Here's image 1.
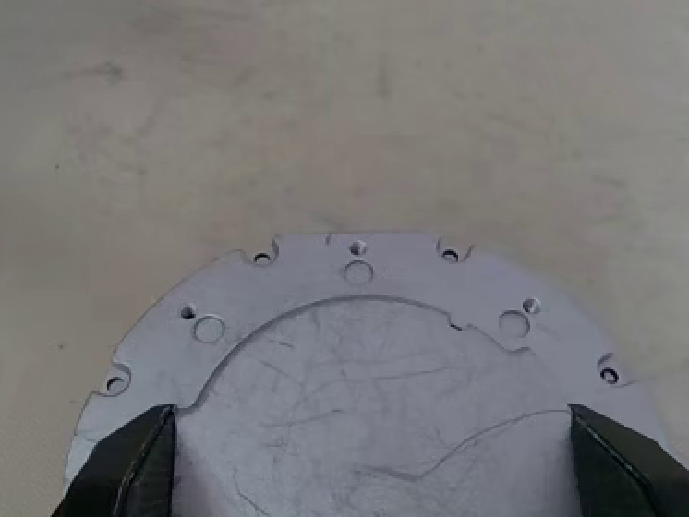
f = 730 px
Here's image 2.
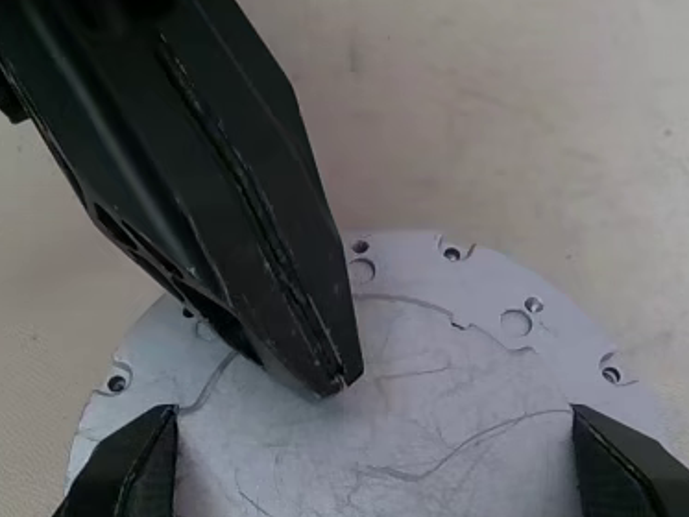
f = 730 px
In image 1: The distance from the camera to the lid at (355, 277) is 4.5 inches.
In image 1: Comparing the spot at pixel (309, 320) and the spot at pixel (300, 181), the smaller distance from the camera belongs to the spot at pixel (309, 320).
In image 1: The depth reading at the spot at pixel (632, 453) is 3.5 inches.
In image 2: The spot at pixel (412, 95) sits 7.3 inches from the camera.
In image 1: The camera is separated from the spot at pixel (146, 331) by 4.2 inches.
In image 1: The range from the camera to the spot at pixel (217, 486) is 3.7 inches.
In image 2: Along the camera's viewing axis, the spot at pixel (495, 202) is 6.7 inches out.
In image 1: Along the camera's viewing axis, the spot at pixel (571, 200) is 6.9 inches out.
